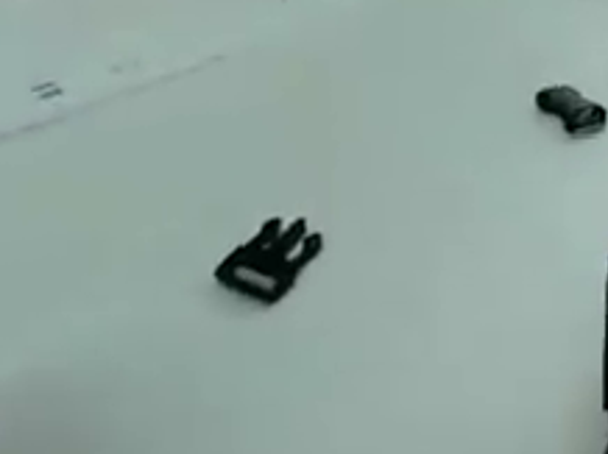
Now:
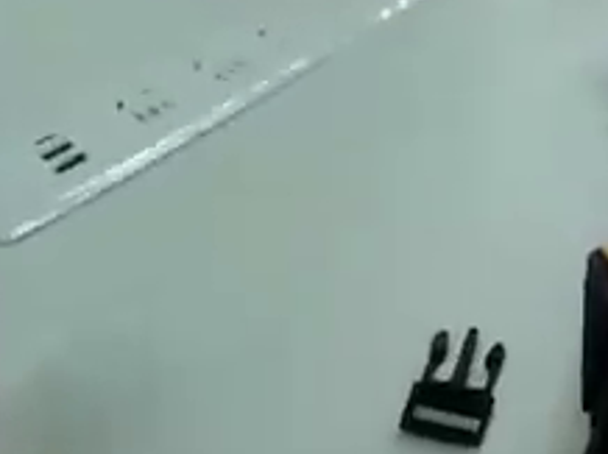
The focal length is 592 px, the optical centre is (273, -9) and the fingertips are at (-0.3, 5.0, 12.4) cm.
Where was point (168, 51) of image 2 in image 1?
[200, 50]
